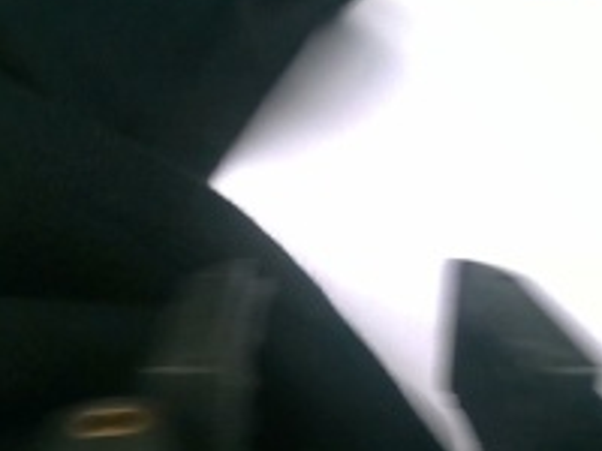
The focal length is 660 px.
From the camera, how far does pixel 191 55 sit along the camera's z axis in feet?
0.62

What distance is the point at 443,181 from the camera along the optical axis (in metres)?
0.18

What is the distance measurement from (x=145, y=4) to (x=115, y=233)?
3.14 inches

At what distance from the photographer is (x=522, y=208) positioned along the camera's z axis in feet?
0.59

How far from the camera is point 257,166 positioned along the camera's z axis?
0.17 meters

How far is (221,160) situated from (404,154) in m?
0.05

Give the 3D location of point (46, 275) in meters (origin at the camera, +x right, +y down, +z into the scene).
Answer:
(-0.055, 0.011, 0.139)

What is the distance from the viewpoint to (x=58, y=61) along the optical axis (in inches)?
7.01

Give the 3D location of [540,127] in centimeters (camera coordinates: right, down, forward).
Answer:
(7.3, -2.9, 20.2)

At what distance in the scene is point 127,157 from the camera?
160 millimetres

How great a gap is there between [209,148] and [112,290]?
0.05m

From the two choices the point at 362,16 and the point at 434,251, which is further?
the point at 362,16

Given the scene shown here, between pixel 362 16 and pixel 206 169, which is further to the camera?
pixel 362 16

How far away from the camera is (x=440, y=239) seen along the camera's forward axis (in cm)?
16.9

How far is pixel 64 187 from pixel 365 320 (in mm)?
74

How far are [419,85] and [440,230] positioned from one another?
56mm

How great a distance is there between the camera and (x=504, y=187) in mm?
184

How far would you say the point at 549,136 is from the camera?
0.20 metres

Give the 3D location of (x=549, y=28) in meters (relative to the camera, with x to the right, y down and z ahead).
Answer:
(0.087, -0.069, 0.235)

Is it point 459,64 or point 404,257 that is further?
point 459,64

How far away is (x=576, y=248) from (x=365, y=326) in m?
0.07
